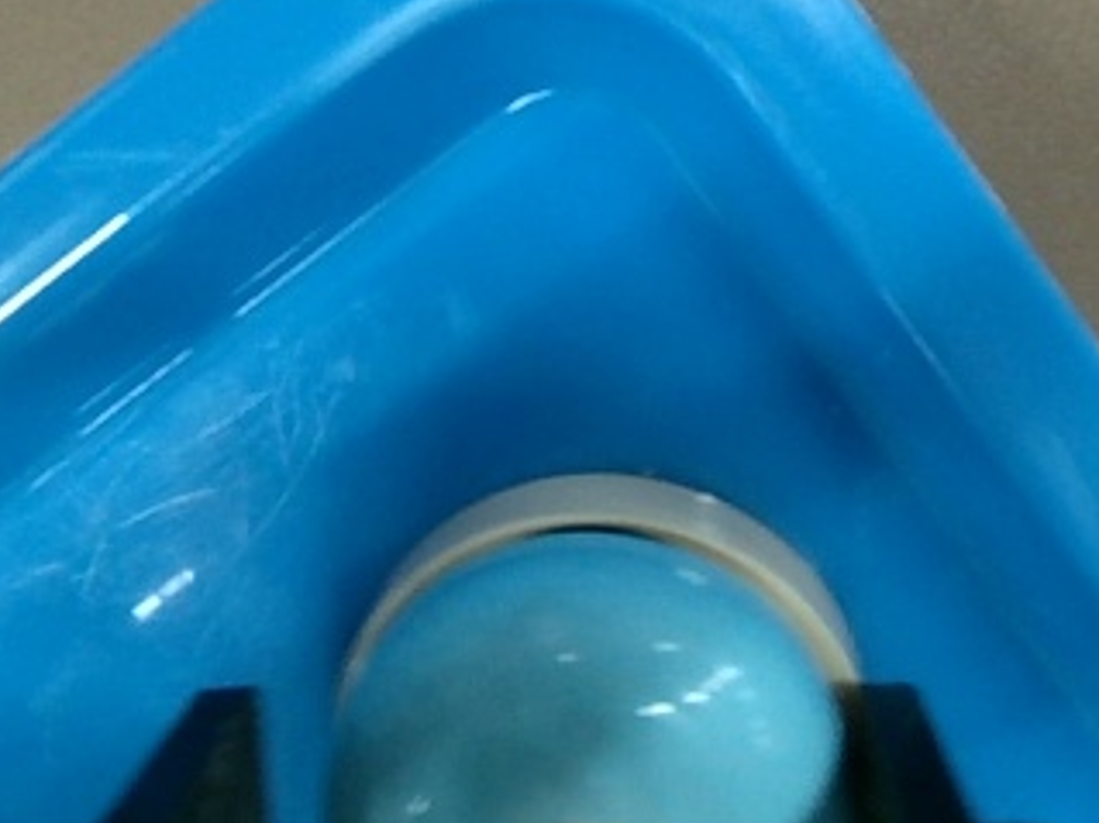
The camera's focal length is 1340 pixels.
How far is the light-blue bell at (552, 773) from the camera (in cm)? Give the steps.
Physical span ≈ 5.3 cm
Edge pixels: (332, 773), (838, 773)
Apparent span = 838 − 332 = 506 px
Depth = focal length × physical span ÷ apparent span = 1340 × 5.3 ÷ 506 = 14.0 cm
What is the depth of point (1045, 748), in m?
0.17
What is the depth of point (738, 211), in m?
0.15
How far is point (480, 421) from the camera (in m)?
0.16
